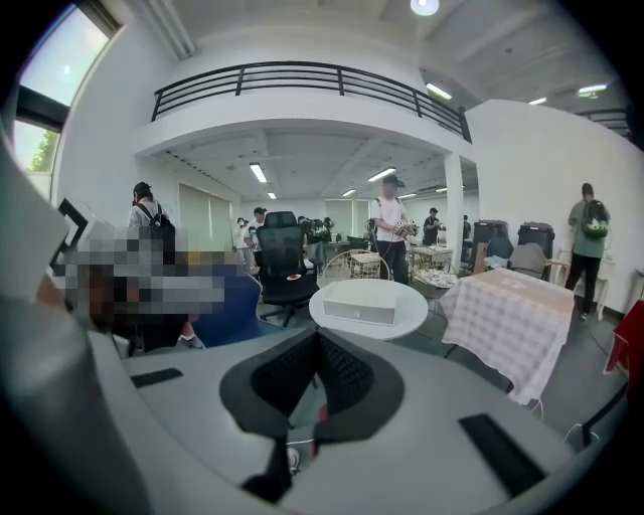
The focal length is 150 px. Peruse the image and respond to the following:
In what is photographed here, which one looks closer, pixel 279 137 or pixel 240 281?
pixel 240 281

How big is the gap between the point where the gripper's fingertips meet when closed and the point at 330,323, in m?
0.422

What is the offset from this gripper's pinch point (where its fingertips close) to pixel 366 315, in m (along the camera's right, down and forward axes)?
(0.152, 0.140, 0.358)

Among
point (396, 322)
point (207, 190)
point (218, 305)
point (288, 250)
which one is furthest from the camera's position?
point (207, 190)

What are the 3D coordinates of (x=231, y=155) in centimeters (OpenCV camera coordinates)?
(-193.3, -216.0, 263.0)

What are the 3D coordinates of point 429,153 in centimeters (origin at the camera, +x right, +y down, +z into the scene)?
(247.8, -237.7, 268.9)

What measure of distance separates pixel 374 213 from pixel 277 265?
4.160 ft

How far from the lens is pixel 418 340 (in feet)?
3.654

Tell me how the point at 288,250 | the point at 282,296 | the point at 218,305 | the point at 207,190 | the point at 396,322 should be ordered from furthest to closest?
the point at 207,190
the point at 288,250
the point at 282,296
the point at 218,305
the point at 396,322

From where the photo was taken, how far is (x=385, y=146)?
266.9 cm

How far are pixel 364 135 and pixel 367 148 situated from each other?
28.9cm

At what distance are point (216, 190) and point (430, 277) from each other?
588.9cm

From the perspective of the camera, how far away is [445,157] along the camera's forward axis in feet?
7.223

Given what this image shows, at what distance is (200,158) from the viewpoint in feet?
7.857

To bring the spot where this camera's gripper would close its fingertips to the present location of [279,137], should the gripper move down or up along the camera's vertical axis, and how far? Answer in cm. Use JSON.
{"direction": "up", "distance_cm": 218.5}

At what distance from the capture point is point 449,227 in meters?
2.489

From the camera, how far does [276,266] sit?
1.587m

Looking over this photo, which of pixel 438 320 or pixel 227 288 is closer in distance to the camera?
pixel 227 288

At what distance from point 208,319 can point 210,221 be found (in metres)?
5.027

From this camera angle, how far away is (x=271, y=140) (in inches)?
91.46

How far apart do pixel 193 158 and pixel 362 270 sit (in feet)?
13.101

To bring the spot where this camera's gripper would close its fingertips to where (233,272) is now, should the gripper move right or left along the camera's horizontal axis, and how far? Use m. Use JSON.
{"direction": "left", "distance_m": 0.516}

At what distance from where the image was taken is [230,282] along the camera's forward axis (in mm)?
788

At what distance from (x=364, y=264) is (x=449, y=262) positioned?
202.3 cm

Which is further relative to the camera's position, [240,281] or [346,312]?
[240,281]

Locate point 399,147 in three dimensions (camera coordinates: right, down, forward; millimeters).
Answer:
(1669, -2330, 2640)

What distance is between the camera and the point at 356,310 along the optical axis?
1.564 ft
